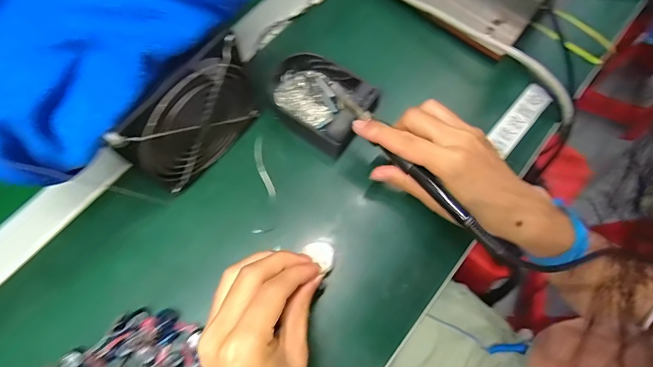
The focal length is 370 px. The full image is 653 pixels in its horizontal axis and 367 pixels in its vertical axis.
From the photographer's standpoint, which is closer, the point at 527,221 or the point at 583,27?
the point at 527,221

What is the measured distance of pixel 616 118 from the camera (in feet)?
3.71

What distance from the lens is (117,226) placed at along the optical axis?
33.7cm

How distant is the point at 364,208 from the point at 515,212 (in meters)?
0.12

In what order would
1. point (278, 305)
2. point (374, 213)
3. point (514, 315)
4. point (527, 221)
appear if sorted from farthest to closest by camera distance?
point (514, 315), point (374, 213), point (527, 221), point (278, 305)

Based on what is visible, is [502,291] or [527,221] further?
[502,291]

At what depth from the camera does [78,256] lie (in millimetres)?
333

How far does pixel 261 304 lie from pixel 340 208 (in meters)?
0.14

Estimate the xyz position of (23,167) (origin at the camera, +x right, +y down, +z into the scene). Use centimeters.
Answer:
(-20.2, -1.1, 24.6)

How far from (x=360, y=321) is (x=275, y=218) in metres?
0.12

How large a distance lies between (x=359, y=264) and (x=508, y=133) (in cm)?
20.2

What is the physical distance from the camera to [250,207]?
340 mm

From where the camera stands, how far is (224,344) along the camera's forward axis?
0.21 m

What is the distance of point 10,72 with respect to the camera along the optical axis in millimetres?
210

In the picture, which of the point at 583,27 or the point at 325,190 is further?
the point at 583,27

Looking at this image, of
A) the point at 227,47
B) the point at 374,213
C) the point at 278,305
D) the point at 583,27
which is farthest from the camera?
the point at 583,27

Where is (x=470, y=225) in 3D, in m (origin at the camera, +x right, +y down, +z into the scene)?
(0.110, 0.032, 0.283)

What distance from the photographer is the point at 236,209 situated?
1.110ft

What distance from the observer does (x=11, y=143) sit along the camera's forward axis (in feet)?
0.76

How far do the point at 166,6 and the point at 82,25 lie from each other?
0.157ft

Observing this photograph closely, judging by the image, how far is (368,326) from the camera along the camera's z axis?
0.32 metres

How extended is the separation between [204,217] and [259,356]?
0.519 ft

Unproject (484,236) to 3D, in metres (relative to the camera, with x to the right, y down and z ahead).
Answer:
(0.120, 0.040, 0.281)
